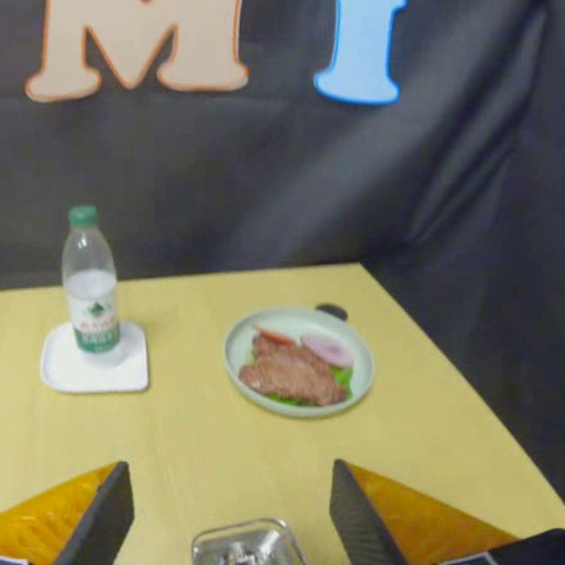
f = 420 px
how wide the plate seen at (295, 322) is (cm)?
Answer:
Probably around 20.0 cm.
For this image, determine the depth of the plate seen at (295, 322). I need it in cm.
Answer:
61.4 cm or so.
